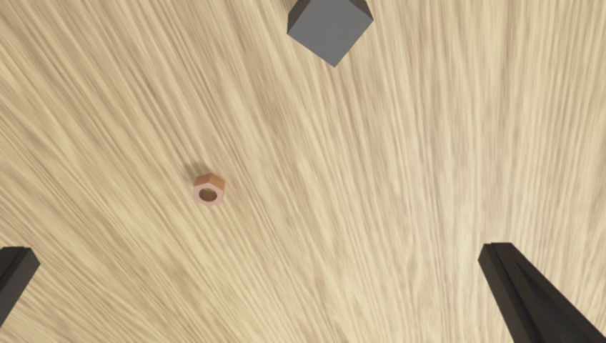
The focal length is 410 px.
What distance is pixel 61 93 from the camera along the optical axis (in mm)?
314

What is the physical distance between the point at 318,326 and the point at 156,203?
0.878ft

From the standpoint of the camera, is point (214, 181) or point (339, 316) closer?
point (214, 181)

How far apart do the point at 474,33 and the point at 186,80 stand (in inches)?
8.29

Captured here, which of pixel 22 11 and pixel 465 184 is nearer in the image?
pixel 22 11

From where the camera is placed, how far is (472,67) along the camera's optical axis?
11.91 inches

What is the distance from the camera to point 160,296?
48.1 cm

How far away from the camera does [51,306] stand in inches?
19.39

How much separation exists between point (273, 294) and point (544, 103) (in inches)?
13.25

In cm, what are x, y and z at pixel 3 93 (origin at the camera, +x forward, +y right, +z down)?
(31.4, -23.0, -5.9)

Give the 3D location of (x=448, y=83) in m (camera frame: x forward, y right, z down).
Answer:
(0.310, 0.110, -0.067)

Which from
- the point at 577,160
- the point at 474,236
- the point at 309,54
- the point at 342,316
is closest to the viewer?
the point at 309,54

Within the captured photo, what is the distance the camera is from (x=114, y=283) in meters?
0.46

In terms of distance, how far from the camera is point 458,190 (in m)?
0.38

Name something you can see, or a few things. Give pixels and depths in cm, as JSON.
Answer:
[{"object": "nut", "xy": [207, 195], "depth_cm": 37.3}, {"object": "block", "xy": [329, 26], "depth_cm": 24.5}]

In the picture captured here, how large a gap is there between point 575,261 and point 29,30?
545mm

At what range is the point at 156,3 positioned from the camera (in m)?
0.27

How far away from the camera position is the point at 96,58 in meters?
0.30
